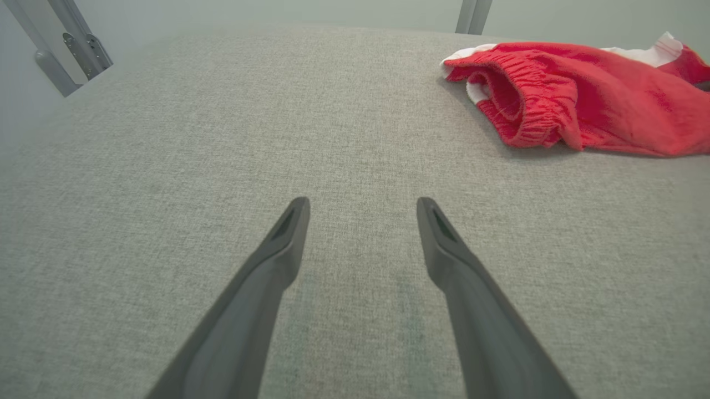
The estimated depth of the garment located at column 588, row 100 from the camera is 7.4 in.
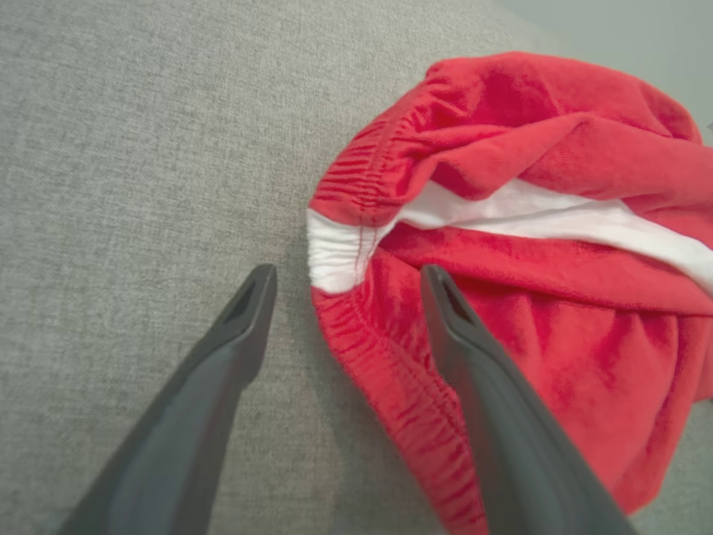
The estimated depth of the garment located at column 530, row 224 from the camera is 5.3 in.
